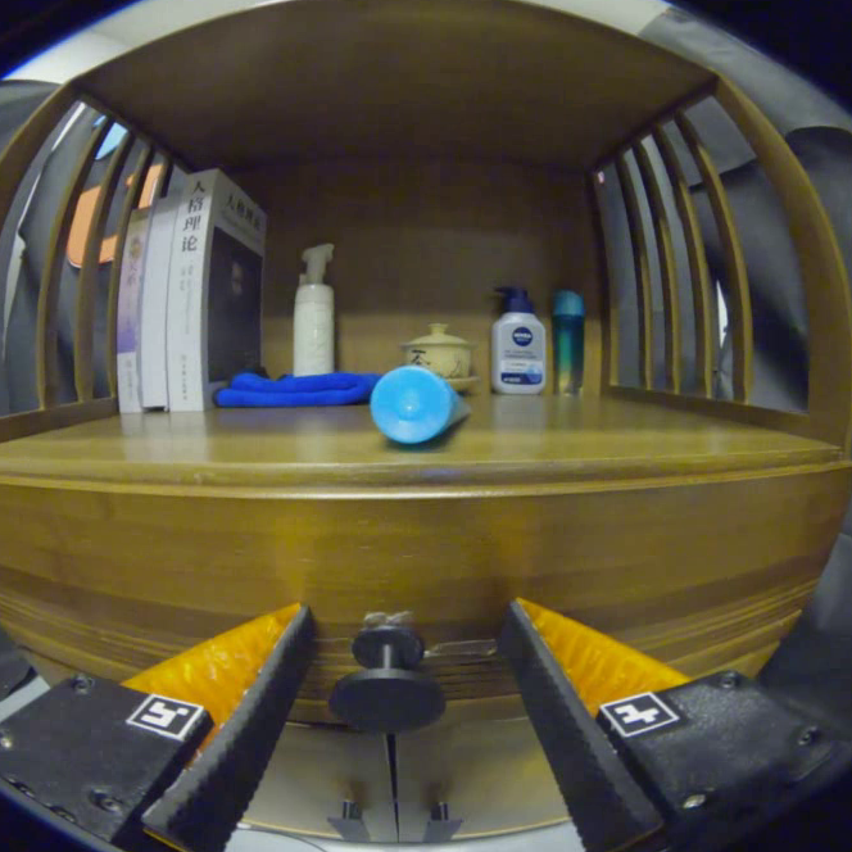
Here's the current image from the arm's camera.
The knob at (388, 680) is the target; the vertical direction the blue tube at (413, 404) needs to travel in the image is down.
The side of the image the knob at (388, 680) must move toward to reach the small teal bottle at (567, 340) is the right.
Measured along the camera's axes, the move that sends the lidded cup at (439, 353) to where the knob at (388, 680) is comes to 3 centimetres left, 18 centimetres down and 29 centimetres back.
Taking the spray bottle at (313, 317) as reference, the small teal bottle at (567, 340) appears on the right side in the photo.
The way the blue cloth at (297, 389) must go, vertically in the frame, to land at the knob at (388, 680) is down.
Horizontally in the image, the blue tube at (413, 404) is, relative to the small teal bottle at (567, 340), to the left.
In image terms, the vertical direction the lidded cup at (439, 353) must move to reach the drawer at (399, 558) is down.
